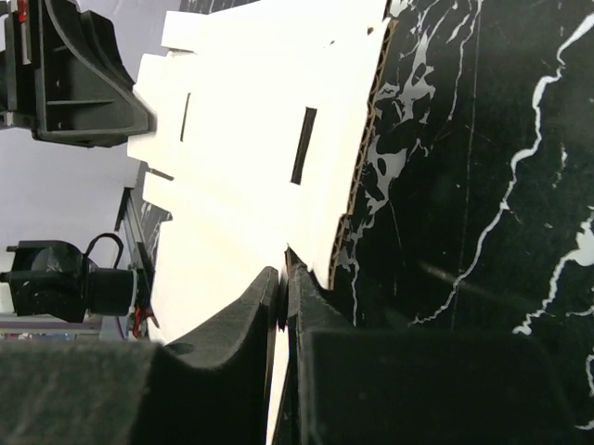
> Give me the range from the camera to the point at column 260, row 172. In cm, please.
The point at column 260, row 172 sits about 18.3 cm away.
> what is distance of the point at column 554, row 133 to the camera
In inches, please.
That's 4.8 in.
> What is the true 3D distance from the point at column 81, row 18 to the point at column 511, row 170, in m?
Looks like 0.318 m.
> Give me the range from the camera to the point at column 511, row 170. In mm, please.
The point at column 511, row 170 sits about 132 mm away.
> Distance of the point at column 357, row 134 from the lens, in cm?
The point at column 357, row 134 sits about 12.5 cm away.
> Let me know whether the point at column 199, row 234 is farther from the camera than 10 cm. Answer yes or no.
Yes
